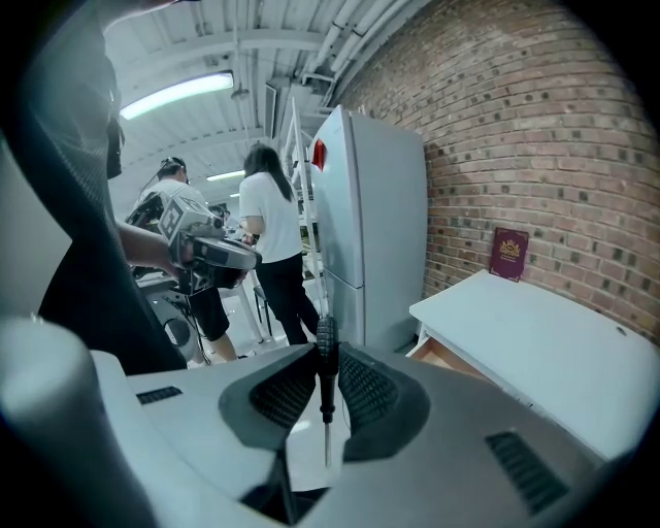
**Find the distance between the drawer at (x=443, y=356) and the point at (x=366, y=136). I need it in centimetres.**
About 94.6 cm

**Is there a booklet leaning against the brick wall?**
Yes, a dark red one.

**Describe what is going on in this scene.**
A gripper holds a screwdriver with a black handle, pointing down, in an indoor room with a brick wall. A tall fridge stands near a white table, where a dark red booklet with a gold emblem leans against the bricks. On the left, a few people are standing, and one near the camera is holding a device.

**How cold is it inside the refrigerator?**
I can't tell from the photo.

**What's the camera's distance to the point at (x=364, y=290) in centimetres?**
About 78.2 cm

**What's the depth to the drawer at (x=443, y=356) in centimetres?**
About 44.0 cm

